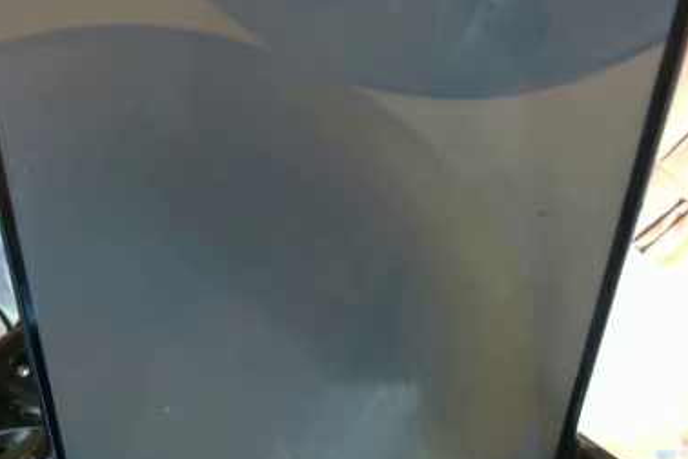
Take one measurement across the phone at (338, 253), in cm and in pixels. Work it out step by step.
True size ≈ 7.6 cm
Endpoints: (8, 253), (625, 253)
Apparent size = 625 - 8 = 617 px
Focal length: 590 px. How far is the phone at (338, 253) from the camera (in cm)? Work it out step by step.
Distance from the camera = focal length × true size / apparent size = 590 × 7.6 / 617 = 7.3 cm
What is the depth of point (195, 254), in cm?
7.5
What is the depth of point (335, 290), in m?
0.076
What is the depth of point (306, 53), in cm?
6.5
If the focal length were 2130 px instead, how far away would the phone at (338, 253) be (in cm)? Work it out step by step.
Distance from the camera = focal length × true size / apparent size = 2130 × 7.6 / 617 = 26.2 cm
